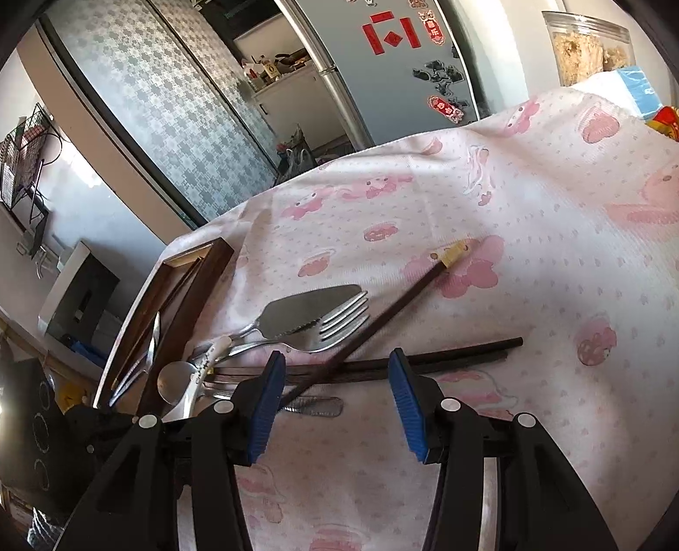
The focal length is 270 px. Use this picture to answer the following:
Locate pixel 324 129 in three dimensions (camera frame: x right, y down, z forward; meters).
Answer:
(-0.109, -1.131, 1.846)

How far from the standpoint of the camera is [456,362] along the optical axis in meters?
0.126

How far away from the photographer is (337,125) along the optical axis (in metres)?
1.828

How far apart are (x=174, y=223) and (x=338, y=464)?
0.904 meters

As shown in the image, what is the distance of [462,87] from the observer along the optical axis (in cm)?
57.2

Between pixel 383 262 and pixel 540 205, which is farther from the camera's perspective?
pixel 383 262

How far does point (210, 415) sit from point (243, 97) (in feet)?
6.923

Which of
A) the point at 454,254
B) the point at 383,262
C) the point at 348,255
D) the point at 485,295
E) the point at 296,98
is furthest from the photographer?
the point at 296,98

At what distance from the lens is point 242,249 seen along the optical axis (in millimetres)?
301

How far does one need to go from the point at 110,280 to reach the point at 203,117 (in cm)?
92.4

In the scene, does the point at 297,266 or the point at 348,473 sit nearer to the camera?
the point at 348,473

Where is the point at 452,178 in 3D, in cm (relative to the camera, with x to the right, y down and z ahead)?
(10.3, -9.0, 21.9)

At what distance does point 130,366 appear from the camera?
0.273 m

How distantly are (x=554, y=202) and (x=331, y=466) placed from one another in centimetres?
17.6

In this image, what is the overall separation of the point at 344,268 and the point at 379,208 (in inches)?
2.84

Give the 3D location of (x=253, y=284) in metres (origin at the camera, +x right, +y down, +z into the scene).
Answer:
(-0.084, 0.009, 0.252)

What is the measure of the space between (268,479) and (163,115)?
129.9 cm

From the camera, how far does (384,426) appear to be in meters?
0.122

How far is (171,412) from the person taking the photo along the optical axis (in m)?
0.179

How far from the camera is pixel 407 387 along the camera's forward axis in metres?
0.089

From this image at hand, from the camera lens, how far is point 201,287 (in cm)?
27.7

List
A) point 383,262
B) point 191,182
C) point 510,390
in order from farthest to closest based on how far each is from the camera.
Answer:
point 191,182
point 383,262
point 510,390
